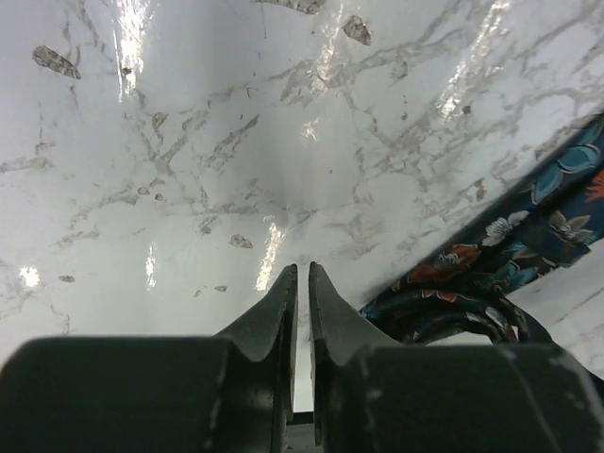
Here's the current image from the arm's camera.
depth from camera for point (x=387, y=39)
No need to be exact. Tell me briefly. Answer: The depth is 10 centimeters.
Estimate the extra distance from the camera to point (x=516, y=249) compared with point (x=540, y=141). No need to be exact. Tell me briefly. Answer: Roughly 3 centimeters.
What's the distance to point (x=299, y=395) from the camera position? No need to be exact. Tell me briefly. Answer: Estimated at 11 centimeters.
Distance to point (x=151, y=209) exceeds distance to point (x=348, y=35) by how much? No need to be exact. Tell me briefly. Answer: Approximately 3 centimeters.
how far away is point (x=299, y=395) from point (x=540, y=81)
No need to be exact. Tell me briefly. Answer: About 13 centimeters.
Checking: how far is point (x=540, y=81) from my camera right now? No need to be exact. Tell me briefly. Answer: About 12 centimeters from the camera.
